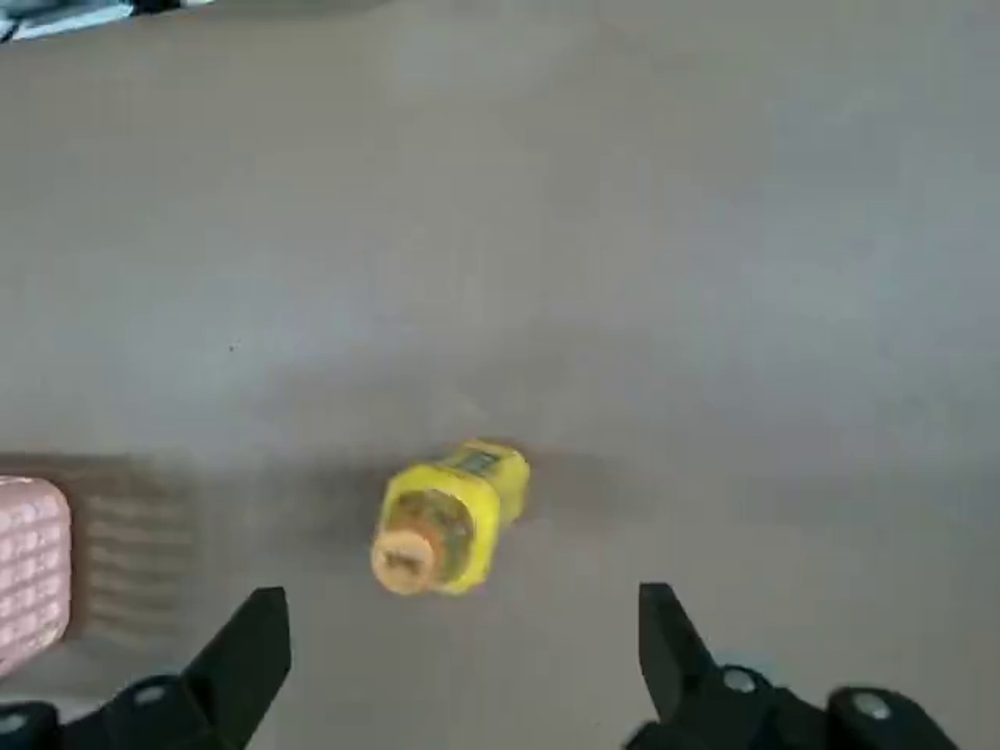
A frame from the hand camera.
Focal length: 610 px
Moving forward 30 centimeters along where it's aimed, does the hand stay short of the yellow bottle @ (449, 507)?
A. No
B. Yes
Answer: A
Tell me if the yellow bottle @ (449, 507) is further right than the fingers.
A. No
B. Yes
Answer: A
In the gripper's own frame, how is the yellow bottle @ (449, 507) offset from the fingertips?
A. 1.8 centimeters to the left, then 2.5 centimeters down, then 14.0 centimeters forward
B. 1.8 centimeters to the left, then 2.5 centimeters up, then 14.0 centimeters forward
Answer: A
